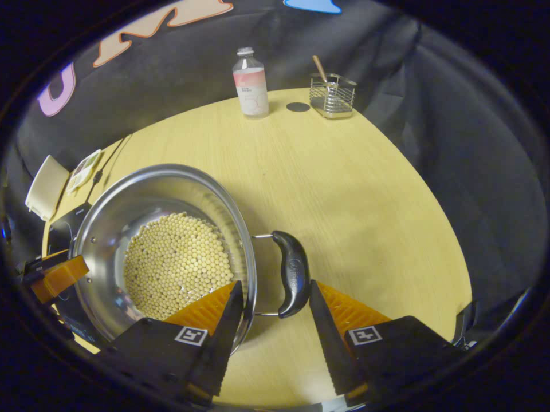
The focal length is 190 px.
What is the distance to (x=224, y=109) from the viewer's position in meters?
0.38

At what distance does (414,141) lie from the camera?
1.808ft

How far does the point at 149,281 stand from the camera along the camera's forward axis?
0.584ft

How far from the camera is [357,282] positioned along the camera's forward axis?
17.3cm

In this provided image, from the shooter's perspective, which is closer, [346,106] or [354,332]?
[354,332]

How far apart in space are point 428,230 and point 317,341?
22.4 cm

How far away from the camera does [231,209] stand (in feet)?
0.48

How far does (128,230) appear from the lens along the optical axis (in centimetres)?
20.6

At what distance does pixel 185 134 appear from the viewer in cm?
33.5

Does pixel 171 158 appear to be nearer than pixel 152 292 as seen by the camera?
No

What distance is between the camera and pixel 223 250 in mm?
194

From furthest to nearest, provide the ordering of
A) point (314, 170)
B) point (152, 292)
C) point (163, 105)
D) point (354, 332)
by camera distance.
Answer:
point (163, 105) → point (314, 170) → point (152, 292) → point (354, 332)

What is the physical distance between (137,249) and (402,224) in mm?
369

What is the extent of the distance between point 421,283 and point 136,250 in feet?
1.27

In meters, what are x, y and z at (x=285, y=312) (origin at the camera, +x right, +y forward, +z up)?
(0.008, 0.115, -0.089)

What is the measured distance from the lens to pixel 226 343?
74 millimetres

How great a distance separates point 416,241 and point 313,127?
0.926ft

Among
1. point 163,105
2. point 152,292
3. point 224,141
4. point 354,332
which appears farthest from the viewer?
point 163,105

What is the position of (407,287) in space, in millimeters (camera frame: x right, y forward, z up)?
(162, 161, -112)

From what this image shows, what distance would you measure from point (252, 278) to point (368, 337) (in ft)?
0.30

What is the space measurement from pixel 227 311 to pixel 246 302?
2.7 cm

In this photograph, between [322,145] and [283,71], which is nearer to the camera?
[322,145]

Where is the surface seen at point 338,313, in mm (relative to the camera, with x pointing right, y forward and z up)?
(38, 87, -72)
